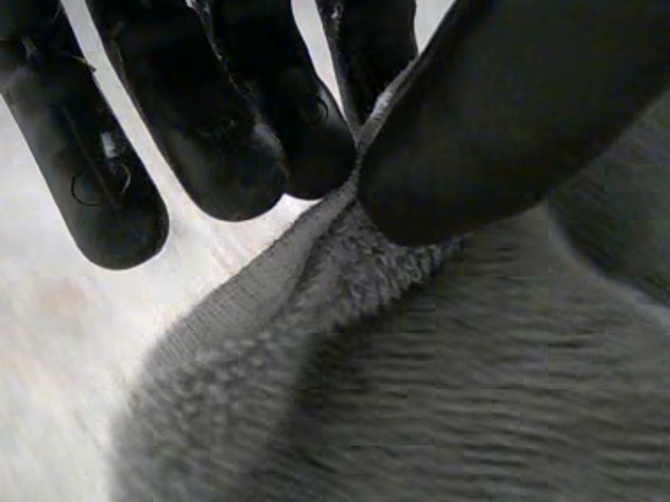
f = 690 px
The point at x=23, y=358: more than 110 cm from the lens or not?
no
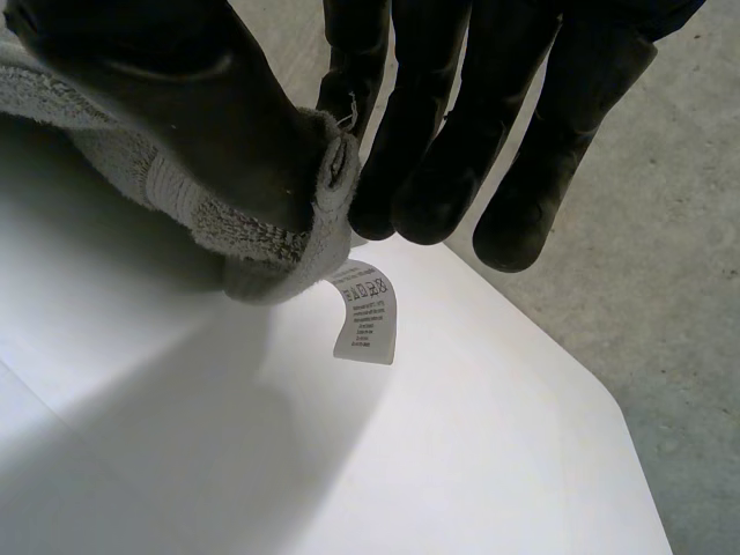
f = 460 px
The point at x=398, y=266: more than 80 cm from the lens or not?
no
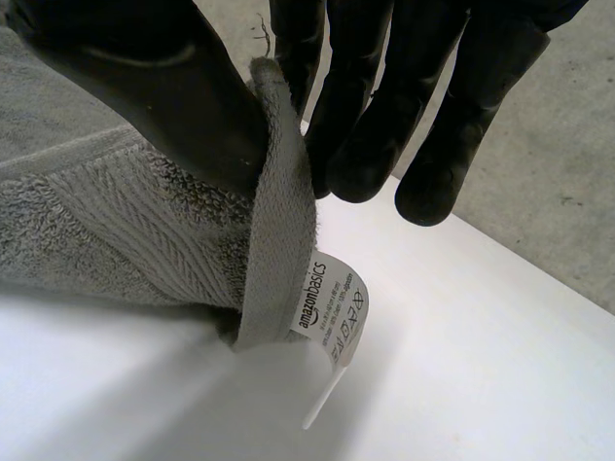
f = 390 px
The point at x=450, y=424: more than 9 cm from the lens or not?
yes
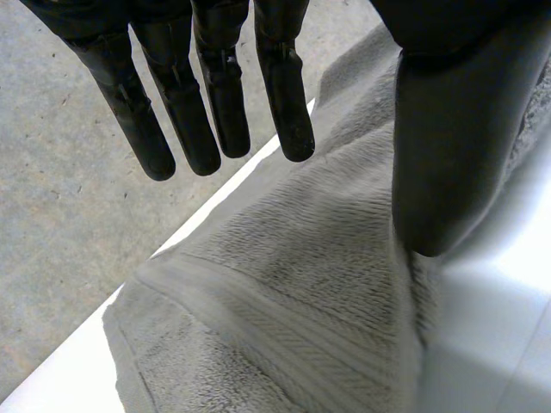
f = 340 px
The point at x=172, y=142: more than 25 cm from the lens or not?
yes
